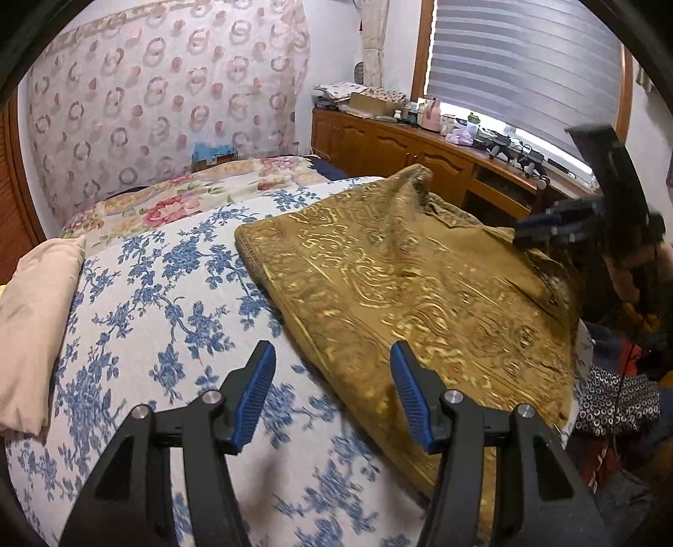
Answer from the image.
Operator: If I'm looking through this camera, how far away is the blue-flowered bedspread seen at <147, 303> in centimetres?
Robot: 20.2 cm, roughly.
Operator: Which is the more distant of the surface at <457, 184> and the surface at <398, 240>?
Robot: The surface at <457, 184>, I'd say.
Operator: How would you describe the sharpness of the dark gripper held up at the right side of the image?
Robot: The dark gripper at the right appears somewhat blurred.
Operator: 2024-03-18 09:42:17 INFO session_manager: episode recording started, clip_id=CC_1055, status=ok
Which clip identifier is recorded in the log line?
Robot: CC_1055
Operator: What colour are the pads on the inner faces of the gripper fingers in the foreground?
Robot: Blue
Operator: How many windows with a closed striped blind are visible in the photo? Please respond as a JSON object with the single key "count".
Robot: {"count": 1}
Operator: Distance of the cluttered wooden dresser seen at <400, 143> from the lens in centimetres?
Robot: 135.6 cm.
